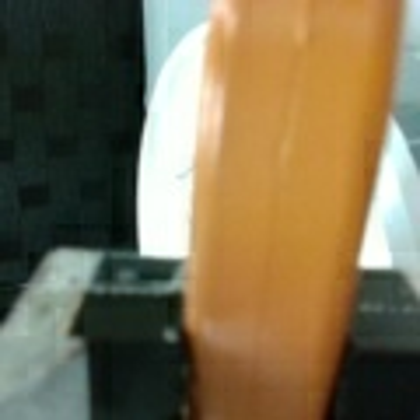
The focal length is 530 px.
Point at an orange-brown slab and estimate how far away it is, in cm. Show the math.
Pixel: (288, 218)
Endpoints: (195, 199), (362, 216)
Size in pixels = sqrt((362 - 195)^2 + (216 - 199)^2) = 168 px
Real size: about 1.5 cm
Distance = focal length * real size / size in pixels = 530 * 1.5 / 168 = 4.7 cm
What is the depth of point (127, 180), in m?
0.71
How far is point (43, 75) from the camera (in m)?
0.62
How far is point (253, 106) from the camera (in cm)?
4.3
